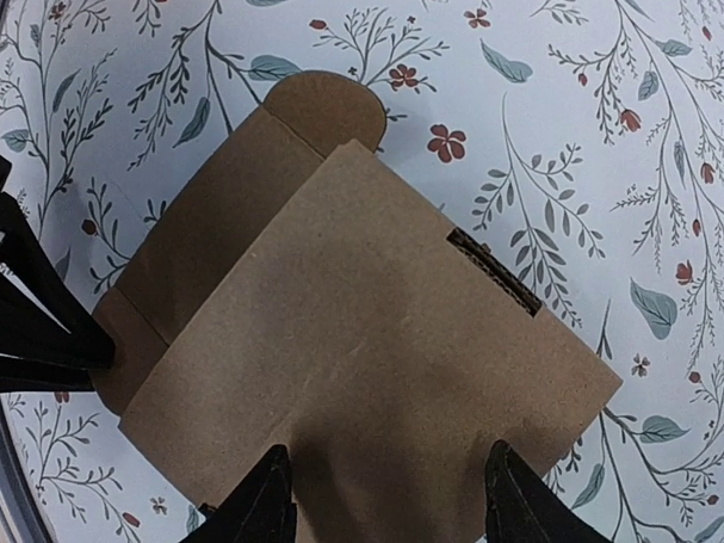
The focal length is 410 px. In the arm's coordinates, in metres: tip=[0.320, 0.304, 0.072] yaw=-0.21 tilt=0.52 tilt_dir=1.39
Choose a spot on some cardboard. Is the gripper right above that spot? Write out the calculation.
Cardboard: pixel (362, 339)
Where the gripper would land: (388, 462)
Offset right in the image ≈ -0.005 m
Offset up in the image ≈ 0.033 m
Image right, in the arm's axes = (cos(yaw), sin(yaw)) = (cos(-0.21), sin(-0.21)) = (0.978, -0.208)
Image up, in the arm's axes = (-sin(yaw), cos(yaw)) = (0.208, 0.978)
Move = offset right * image right + offset up * image up = -0.005 * (0.978, -0.208) + 0.033 * (0.208, 0.978) = (0.002, 0.033) m
Target = tip + move = (0.320, 0.304) + (0.002, 0.033) = (0.322, 0.337) m
Distance to move = sqrt(0.002^2 + 0.033^2) = 0.033 m
Lined up (within 0.02 m)? 0.033 >= 0.02, so no
